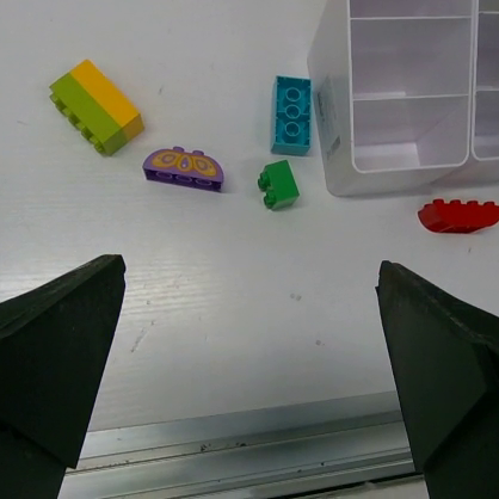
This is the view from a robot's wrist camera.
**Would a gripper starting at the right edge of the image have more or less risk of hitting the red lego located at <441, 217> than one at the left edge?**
more

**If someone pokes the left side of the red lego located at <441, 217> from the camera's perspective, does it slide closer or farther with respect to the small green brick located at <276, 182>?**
farther

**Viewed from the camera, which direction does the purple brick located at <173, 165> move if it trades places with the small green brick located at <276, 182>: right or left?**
right

